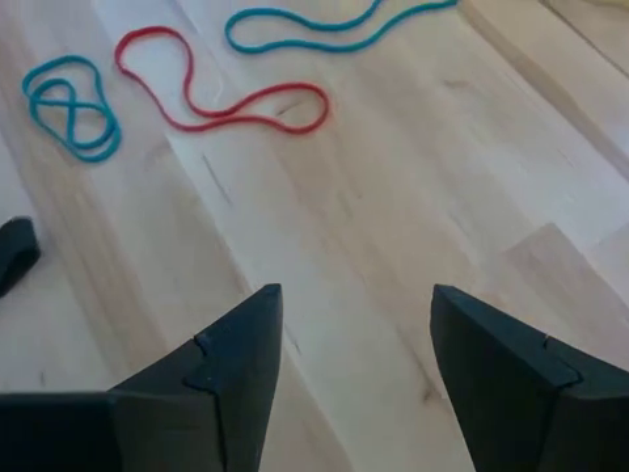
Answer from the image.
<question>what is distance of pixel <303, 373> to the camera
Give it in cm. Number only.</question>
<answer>18.1</answer>
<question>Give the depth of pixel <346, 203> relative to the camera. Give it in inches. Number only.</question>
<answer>8.1</answer>
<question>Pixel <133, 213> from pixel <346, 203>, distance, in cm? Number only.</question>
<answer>10.6</answer>
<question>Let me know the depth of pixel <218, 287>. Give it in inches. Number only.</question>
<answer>7.7</answer>
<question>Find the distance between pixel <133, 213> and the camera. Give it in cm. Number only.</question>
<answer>21.3</answer>
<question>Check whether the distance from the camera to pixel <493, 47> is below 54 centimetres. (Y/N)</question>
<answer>Y</answer>
